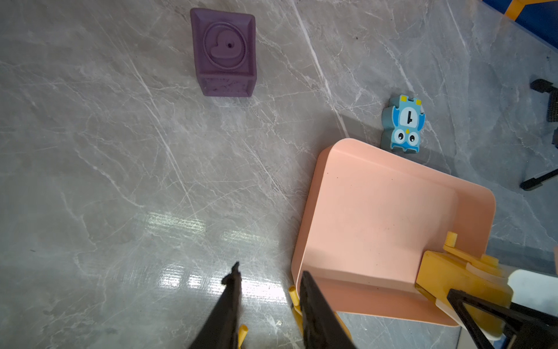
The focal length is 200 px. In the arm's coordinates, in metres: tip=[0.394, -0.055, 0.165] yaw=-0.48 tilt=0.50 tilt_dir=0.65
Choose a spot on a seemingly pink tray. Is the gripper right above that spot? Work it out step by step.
Seemingly pink tray: pixel (384, 206)
Where the gripper would land: (245, 213)
Offset right in the image ~ 0.199 m
Offset up in the image ~ 0.000 m
Image right, in the arm's axes = (cos(yaw), sin(yaw)) = (cos(-0.48), sin(-0.48)) = (0.887, -0.462)
Image up, in the arm's axes = (-sin(yaw), cos(yaw)) = (0.462, 0.887)
Move = offset right * image right + offset up * image up = 0.199 * (0.887, -0.462) + 0.000 * (0.462, 0.887) = (0.177, -0.092) m
Goal = tip + move = (0.394, -0.055) + (0.177, -0.092) = (0.571, -0.147) m
Length of the move = sqrt(0.177**2 + (-0.092)**2) = 0.199 m
Lined up (within 0.02 m)? 0.199 >= 0.02, so no
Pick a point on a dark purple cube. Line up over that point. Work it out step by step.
Dark purple cube: pixel (223, 32)
Where the gripper would land: (245, 213)
Offset right in the image ~ -0.024 m
Offset up in the image ~ 0.167 m
Image right, in the arm's axes = (cos(yaw), sin(yaw)) = (cos(-0.48), sin(-0.48)) = (0.887, -0.462)
Image up, in the arm's axes = (-sin(yaw), cos(yaw)) = (0.462, 0.887)
Move = offset right * image right + offset up * image up = -0.024 * (0.887, -0.462) + 0.167 * (0.462, 0.887) = (0.056, 0.159) m
Goal = tip + move = (0.394, -0.055) + (0.056, 0.159) = (0.450, 0.104) m
Length of the move = sqrt(0.056**2 + 0.159**2) = 0.169 m
Lined up before moving (within 0.02 m)? 0.169 >= 0.02, so no
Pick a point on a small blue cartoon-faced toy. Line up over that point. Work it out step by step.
Small blue cartoon-faced toy: pixel (404, 117)
Where the gripper would land: (245, 213)
Offset right in the image ~ 0.210 m
Offset up in the image ~ 0.116 m
Image right, in the arm's axes = (cos(yaw), sin(yaw)) = (cos(-0.48), sin(-0.48)) = (0.887, -0.462)
Image up, in the arm's axes = (-sin(yaw), cos(yaw)) = (0.462, 0.887)
Move = offset right * image right + offset up * image up = 0.210 * (0.887, -0.462) + 0.116 * (0.462, 0.887) = (0.240, 0.006) m
Goal = tip + move = (0.394, -0.055) + (0.240, 0.006) = (0.634, -0.049) m
Length of the move = sqrt(0.240**2 + 0.006**2) = 0.240 m
Lined up before moving (within 0.02 m)? 0.240 >= 0.02, so no
